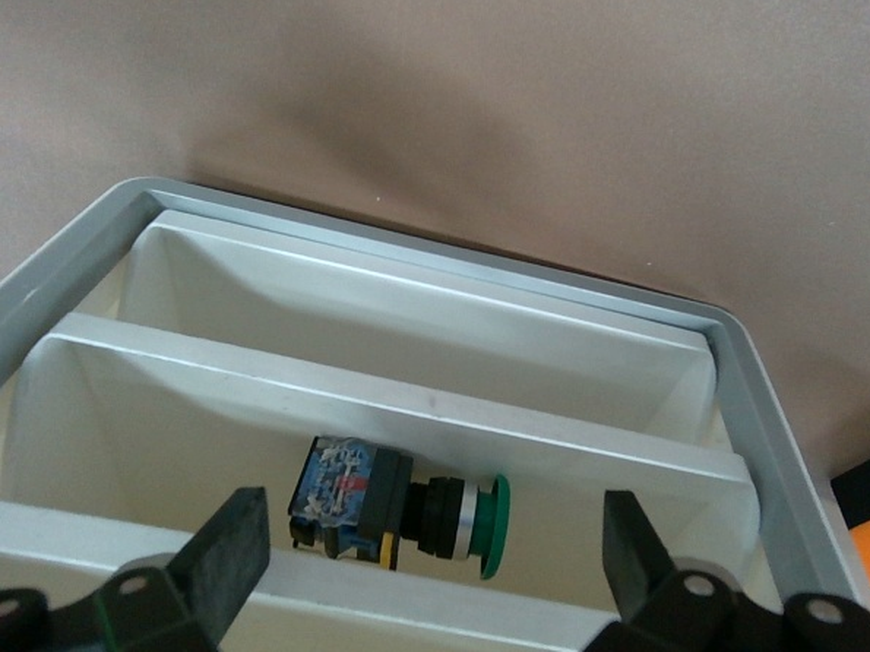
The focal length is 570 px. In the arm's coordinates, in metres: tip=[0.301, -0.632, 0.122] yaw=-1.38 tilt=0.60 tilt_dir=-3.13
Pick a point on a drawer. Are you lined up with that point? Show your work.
Drawer: pixel (437, 404)
Going straight down, the gripper lands at: (436, 521)
Gap right in the image ≈ -0.007 m
Gap up in the image ≈ -0.001 m
Image right, in the arm's axes = (cos(yaw), sin(yaw)) = (cos(-1.38), sin(-1.38)) = (0.190, -0.982)
Image up, in the arm's axes = (-sin(yaw), cos(yaw)) = (0.982, 0.190)
Move = gap right × image right + gap up × image up = -0.007 × (0.190, -0.982) + (-0.001) × (0.982, 0.190) = (-0.002, 0.007) m
New position = tip + move = (0.301, -0.632) + (-0.002, 0.007) = (0.299, -0.625) m
Length of the move = √((-0.002)² + 0.007²) = 0.007 m
Lined up (within 0.02 m)? 0.007 < 0.02, so yes
